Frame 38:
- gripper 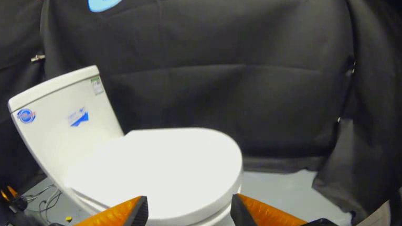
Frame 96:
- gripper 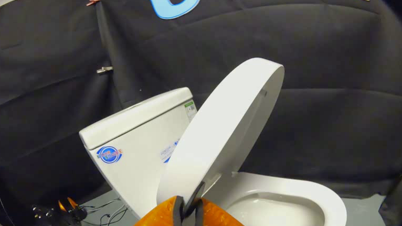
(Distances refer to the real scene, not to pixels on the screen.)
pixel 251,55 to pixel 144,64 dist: 0.649 m.
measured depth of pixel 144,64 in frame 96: 0.973 m.
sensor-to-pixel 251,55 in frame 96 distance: 0.614 m.
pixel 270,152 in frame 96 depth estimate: 0.711 m.
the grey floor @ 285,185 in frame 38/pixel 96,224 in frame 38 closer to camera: Pixel 96,224 in frame 38.
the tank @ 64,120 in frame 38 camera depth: 0.391 m.
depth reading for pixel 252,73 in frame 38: 0.643 m.
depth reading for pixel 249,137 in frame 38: 0.752 m.
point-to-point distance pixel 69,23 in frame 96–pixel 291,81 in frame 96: 1.452 m.
